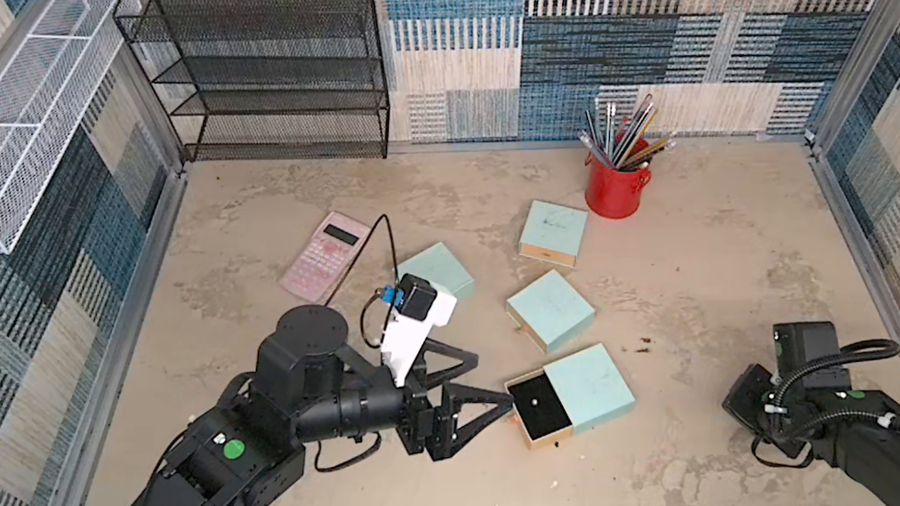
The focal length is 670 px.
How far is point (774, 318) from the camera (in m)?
1.009
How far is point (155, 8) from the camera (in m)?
0.981
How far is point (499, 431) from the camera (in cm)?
89.7
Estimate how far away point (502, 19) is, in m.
1.077
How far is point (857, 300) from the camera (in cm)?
102.7
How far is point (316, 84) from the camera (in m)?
1.169
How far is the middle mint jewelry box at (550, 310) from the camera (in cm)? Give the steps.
Edge pixels: (533, 282), (568, 339)
Real size ≈ 9.8 cm
Size in the image = √((568 - 533)² + (339 - 282)²) = 67 px
Depth = focal length · real size / size in the image = 670 · 9.8 / 67 = 98.0 cm
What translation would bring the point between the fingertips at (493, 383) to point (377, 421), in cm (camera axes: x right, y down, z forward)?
-10.3, 1.5, -6.8
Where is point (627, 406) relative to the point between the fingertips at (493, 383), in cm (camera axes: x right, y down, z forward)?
18.6, 9.3, 24.2
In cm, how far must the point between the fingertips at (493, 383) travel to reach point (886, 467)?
34.2
